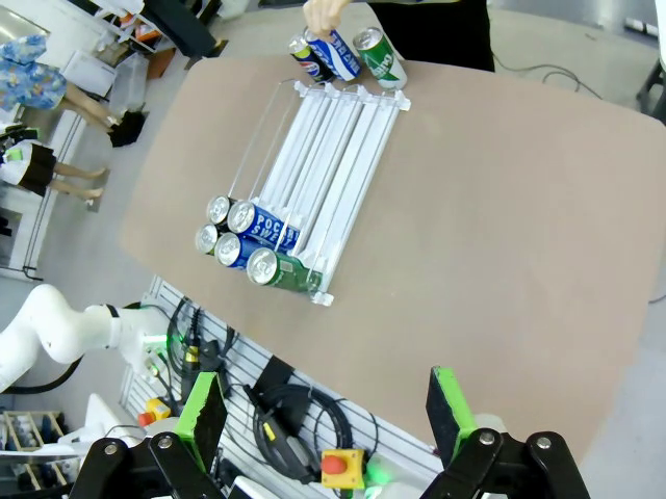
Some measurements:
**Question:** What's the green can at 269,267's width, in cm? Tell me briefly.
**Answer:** The breadth of the green can at 269,267 is about 4.8 centimeters.

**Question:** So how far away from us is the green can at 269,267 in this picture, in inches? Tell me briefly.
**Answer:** The estimated depth of the green can at 269,267 from the camera is 20.2 inches.

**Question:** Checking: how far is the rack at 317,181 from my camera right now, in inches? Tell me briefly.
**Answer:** The rack at 317,181 appears at a camera distance of 26.3 inches.

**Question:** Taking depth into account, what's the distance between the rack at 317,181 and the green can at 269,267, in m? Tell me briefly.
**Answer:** Between the rack at 317,181 and the green can at 269,267, the distance is 0.225 meters.

